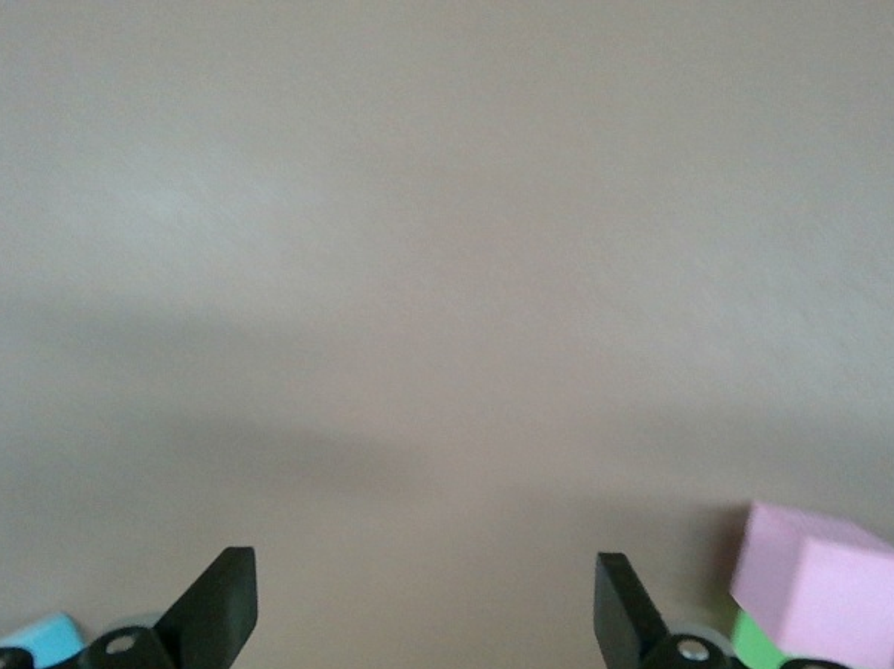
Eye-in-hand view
The gripper's remaining advance to be level with the light blue block @ 52,640 is 19.2 cm.
The fingertips would draw level with the purple block @ 826,587 after a forward move of 12.1 cm.
In the left-right direction, the purple block @ 826,587 is displaced from the claw by 19.5 cm right.
Measured against the claw, the light blue block @ 52,640 lies left.
To aim directly at the purple block @ 826,587, the end effector must shift, in its own camera frame, down.
